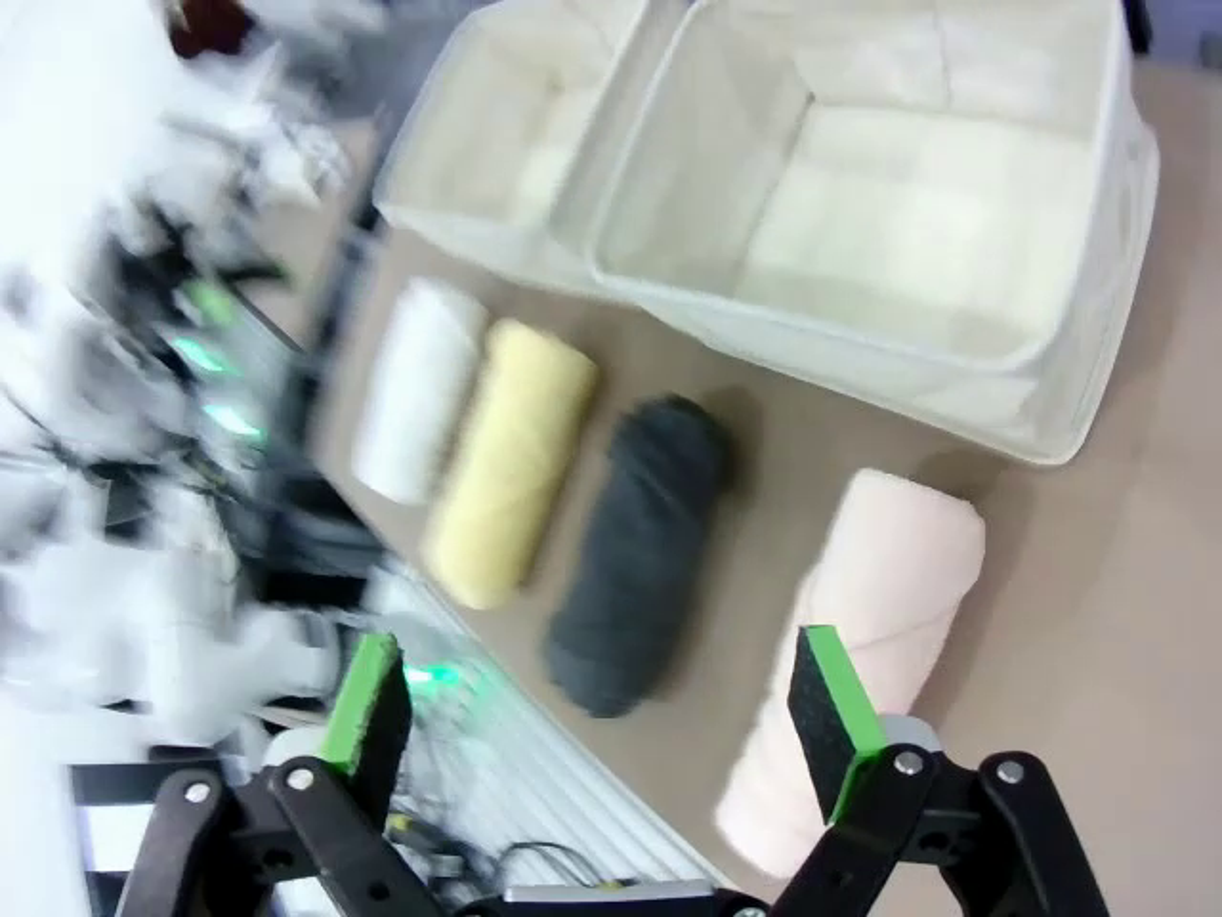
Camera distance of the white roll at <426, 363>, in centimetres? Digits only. 64.9
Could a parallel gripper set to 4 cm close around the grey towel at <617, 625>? no
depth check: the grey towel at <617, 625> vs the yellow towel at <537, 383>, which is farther yellow towel
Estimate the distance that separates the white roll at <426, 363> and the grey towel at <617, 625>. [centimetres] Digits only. 35.2
